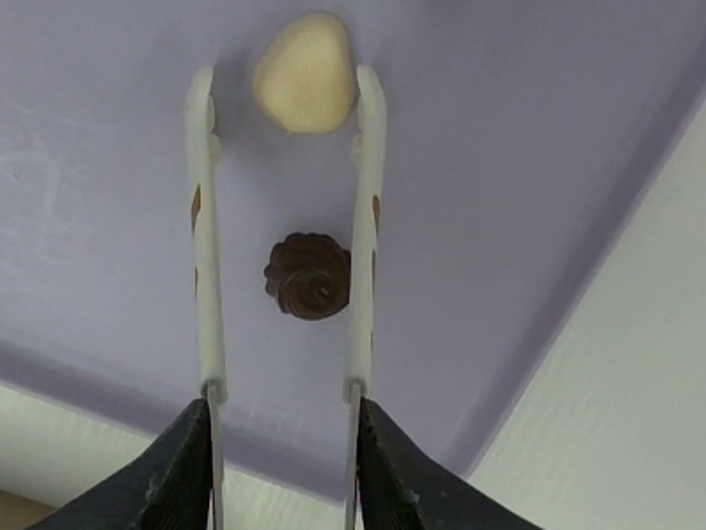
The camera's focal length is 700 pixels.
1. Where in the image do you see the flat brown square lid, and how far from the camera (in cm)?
flat brown square lid not visible
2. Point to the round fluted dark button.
(309, 275)
